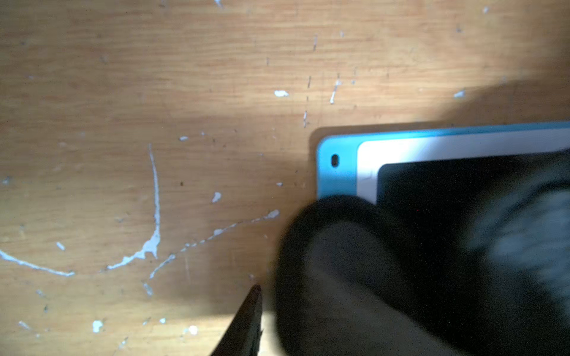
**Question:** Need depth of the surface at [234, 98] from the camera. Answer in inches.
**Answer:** 3.0 in.

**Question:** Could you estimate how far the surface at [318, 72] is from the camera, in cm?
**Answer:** 7.6 cm.

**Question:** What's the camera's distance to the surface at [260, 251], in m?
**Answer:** 0.091 m.

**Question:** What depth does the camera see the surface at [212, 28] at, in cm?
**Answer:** 7.2 cm.

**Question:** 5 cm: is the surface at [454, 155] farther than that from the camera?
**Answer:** Yep.

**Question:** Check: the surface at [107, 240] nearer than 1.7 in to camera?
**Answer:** Nope.

